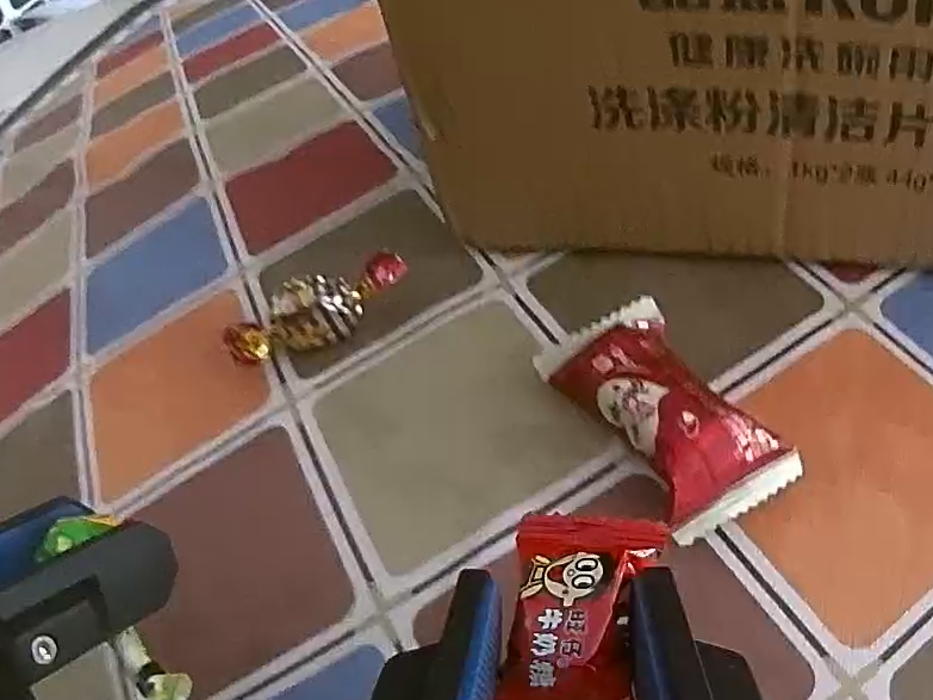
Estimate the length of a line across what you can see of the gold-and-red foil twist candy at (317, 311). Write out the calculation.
Actual size: about 2.3 cm
Edges: (307, 275), (329, 348)
Size in pixels = sqrt((329 - 307)^2 + (348 - 275)^2) = 76 px
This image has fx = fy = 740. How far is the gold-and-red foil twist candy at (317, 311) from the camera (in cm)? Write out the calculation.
Depth = focal length * actual size / size in pixels = 740 * 2.3 / 76 = 22.4 cm
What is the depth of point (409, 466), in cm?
18.8
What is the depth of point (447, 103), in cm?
18.7
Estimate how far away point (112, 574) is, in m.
0.115
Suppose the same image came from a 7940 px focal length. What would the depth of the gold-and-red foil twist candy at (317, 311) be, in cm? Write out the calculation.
Depth = focal length * actual size / size in pixels = 7940 * 2.3 / 76 = 240.3 cm
